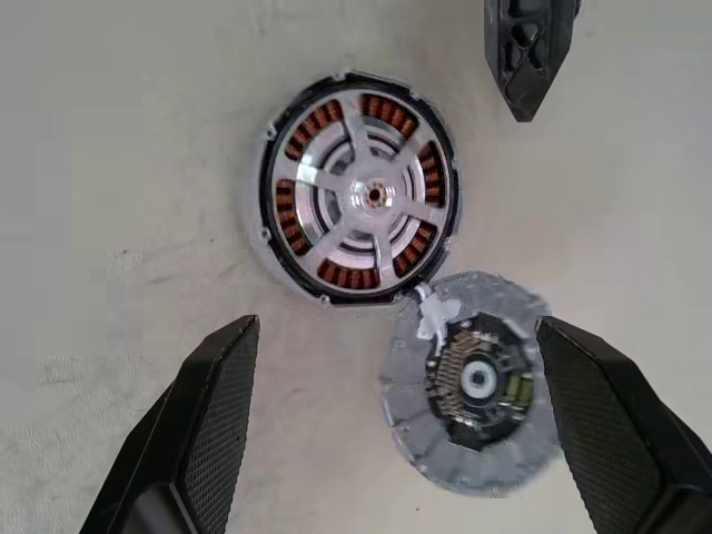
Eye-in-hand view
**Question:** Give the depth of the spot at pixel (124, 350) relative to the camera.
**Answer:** It's 16.1 cm away.

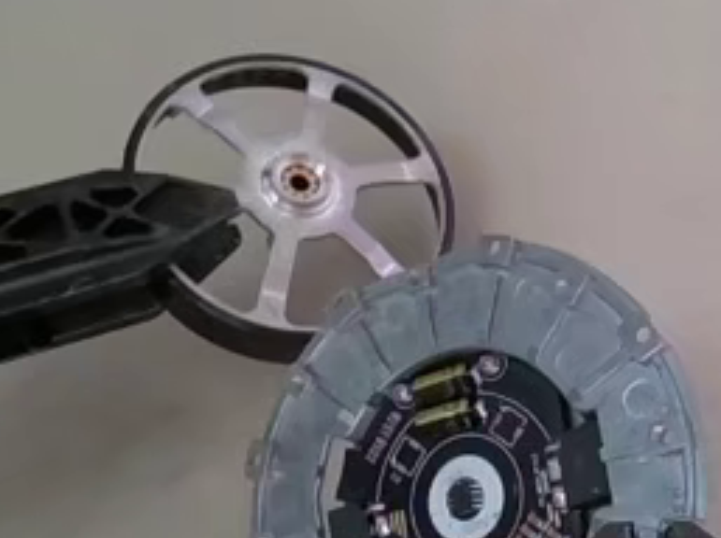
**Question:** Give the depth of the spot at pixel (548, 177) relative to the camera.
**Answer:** It's 30.2 cm away.

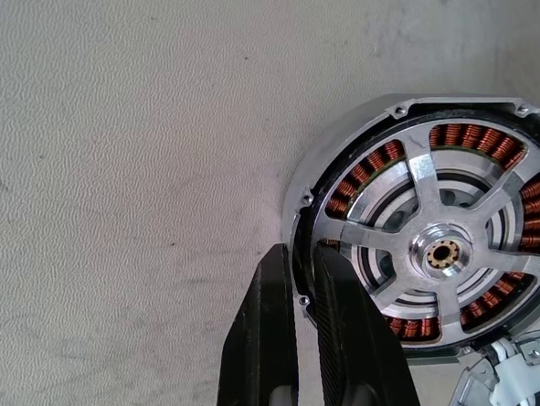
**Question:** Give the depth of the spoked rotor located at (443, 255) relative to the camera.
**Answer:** It's 10.7 cm away.

